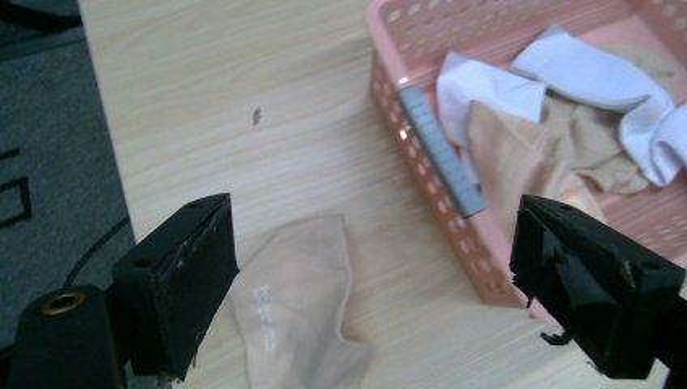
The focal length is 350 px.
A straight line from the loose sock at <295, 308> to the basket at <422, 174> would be 13.0 centimetres long.
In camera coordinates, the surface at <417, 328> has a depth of 24.1 centimetres.
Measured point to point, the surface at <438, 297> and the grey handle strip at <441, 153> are 11.3 centimetres apart.
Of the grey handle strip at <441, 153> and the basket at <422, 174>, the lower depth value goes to the grey handle strip.
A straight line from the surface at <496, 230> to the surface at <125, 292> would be 16.2 centimetres long.
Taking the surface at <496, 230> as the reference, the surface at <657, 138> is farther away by 8.7 centimetres.
